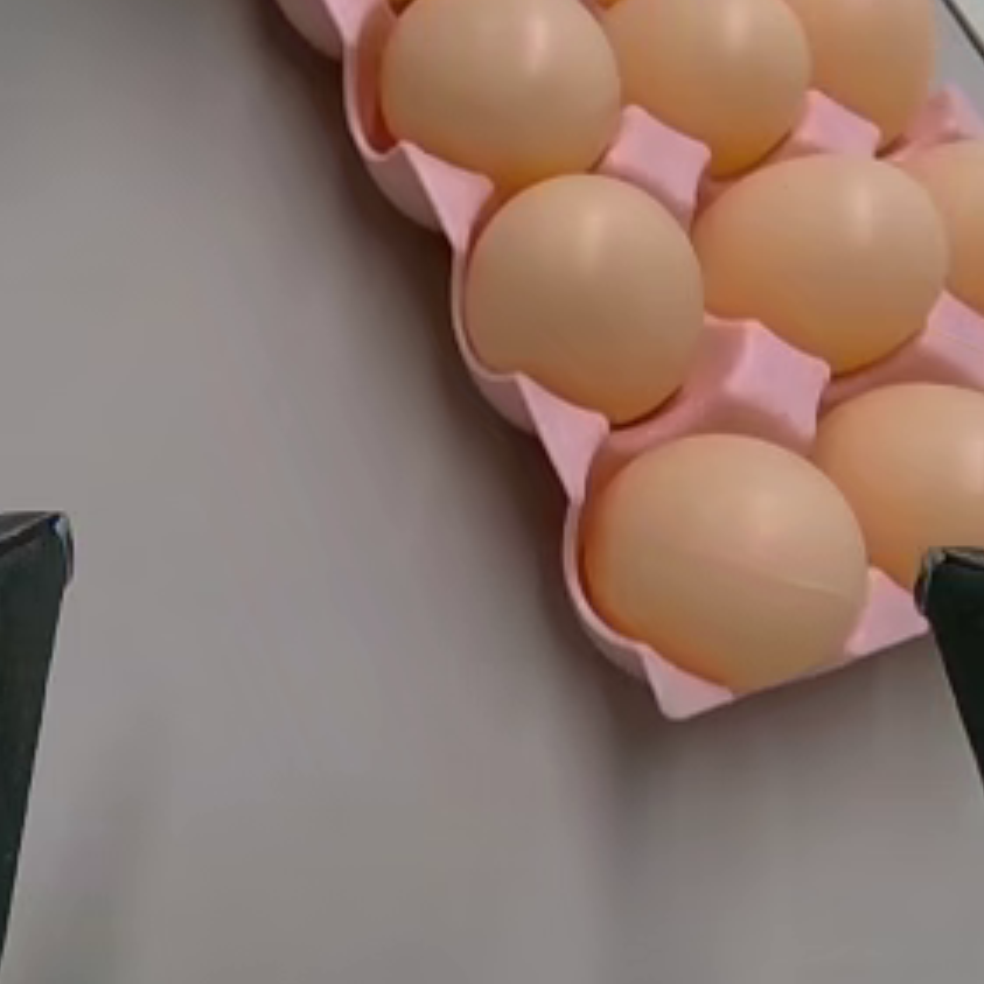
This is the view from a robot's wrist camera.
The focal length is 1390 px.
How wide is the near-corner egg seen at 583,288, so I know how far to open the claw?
3.9 cm
